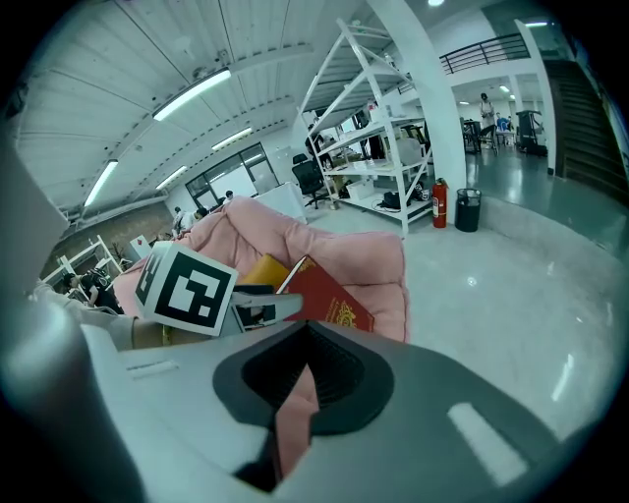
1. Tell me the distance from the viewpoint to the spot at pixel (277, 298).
roughly 0.18 m
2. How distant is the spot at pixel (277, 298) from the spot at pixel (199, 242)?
roughly 0.46 m
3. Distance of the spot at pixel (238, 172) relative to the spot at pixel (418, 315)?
roughly 5.51 m
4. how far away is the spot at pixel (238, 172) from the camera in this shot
roughly 4.26 m
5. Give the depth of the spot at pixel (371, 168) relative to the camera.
roughly 1.38 m
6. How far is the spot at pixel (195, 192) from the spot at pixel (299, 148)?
roughly 3.89 m
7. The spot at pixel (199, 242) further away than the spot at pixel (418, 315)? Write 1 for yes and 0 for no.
0
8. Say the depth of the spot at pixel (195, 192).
roughly 4.17 m
